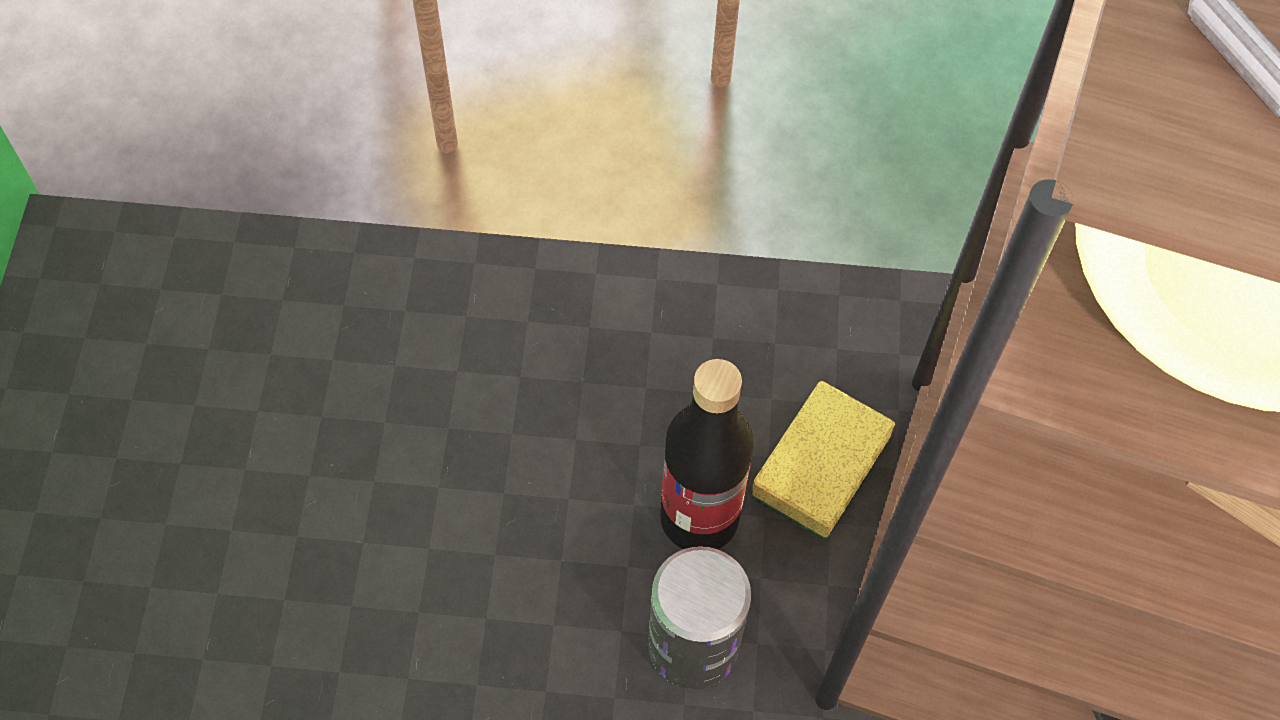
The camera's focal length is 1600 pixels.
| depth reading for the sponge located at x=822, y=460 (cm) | 120.0 |
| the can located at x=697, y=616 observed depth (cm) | 104.8 |
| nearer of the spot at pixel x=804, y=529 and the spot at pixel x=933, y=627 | spot at pixel x=933, y=627 |
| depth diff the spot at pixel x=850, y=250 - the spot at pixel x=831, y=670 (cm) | 96.8 |
